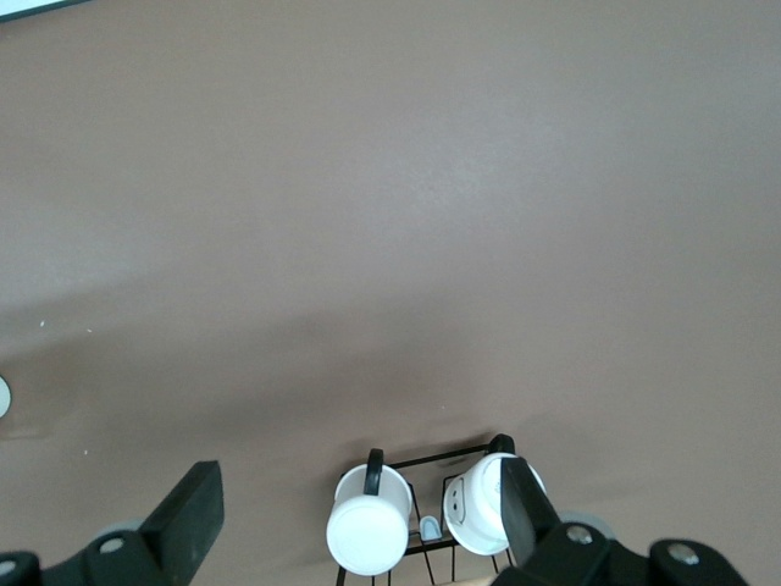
**Question:** What's the z-distance of the cup seen at <367, 534> from the camera in meters?
**Answer:** 0.498 meters

